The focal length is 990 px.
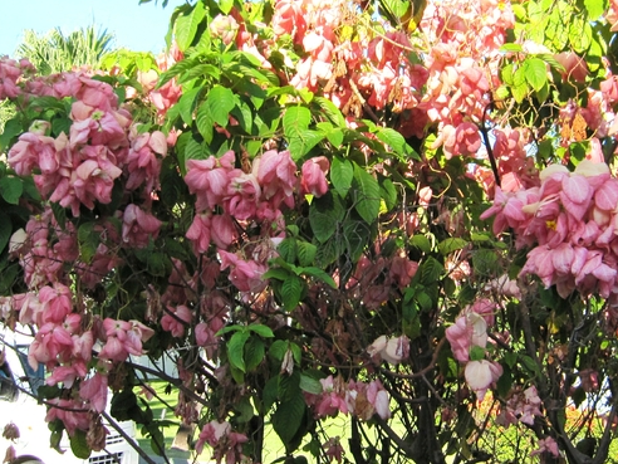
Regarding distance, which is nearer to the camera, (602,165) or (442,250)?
(602,165)

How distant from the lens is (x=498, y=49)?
2663 millimetres

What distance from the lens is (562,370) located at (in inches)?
97.4

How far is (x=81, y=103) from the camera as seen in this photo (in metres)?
2.24

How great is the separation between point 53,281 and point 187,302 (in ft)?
1.46

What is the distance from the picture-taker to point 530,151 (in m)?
2.84

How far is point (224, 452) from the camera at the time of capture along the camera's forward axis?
2430mm

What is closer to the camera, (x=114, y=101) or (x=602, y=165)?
(x=602, y=165)

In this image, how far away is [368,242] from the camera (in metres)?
2.44

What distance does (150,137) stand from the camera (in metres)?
2.21

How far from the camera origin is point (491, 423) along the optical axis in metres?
3.31

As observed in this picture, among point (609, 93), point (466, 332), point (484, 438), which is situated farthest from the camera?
point (484, 438)

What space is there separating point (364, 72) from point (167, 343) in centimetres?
90

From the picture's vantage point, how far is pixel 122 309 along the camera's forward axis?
2456 millimetres

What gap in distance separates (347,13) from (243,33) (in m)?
0.34

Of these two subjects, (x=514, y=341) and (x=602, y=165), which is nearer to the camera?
(x=602, y=165)

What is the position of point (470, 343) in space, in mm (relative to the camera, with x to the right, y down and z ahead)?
(339, 235, 2072)

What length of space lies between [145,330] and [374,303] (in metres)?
0.64

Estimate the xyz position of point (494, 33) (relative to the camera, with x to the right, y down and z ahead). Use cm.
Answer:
(51, -55, 271)

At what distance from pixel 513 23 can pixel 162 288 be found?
120cm

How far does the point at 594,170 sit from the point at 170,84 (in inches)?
55.5

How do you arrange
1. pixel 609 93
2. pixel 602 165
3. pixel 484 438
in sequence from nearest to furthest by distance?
pixel 602 165 → pixel 609 93 → pixel 484 438

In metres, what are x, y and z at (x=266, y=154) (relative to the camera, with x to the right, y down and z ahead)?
(-0.09, -0.17, 2.14)
